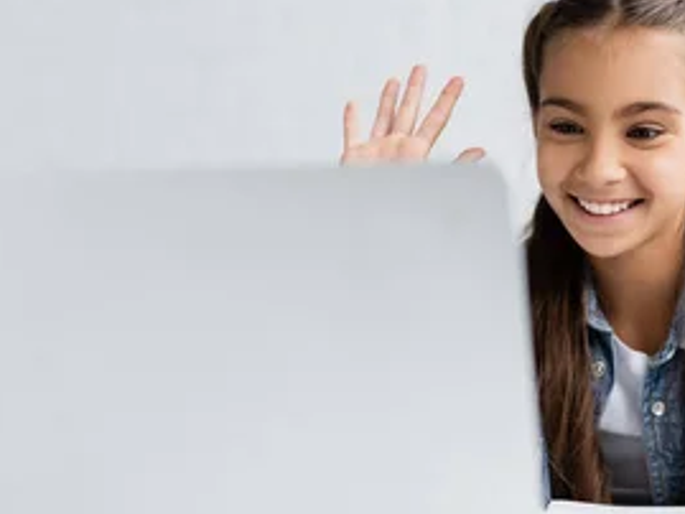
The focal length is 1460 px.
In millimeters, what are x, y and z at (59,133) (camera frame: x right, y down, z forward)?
(-806, -353, 4284)

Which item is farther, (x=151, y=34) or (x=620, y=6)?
(x=151, y=34)

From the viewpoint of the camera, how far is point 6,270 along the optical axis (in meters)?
0.81

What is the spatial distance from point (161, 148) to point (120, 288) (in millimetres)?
3413

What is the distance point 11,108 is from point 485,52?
1.44 meters

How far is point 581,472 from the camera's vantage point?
153 cm

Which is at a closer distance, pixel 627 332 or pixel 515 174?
pixel 627 332

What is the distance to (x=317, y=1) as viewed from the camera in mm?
3980

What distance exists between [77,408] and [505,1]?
311 centimetres

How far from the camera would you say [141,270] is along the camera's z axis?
0.77 meters

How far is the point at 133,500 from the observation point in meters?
0.81

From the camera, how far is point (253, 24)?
13.3 feet

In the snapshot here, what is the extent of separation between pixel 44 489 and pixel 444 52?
3.10 meters

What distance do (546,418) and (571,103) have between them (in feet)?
1.20

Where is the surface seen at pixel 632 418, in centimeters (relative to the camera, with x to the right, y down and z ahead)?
(32, 18, 161)

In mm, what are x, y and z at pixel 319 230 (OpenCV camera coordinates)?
(-11, -13, 714)

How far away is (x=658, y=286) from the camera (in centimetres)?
173

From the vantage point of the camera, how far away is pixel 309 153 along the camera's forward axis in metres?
4.00

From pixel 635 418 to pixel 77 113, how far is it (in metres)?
2.93

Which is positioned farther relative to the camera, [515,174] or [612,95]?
[515,174]

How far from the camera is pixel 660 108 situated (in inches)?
64.9
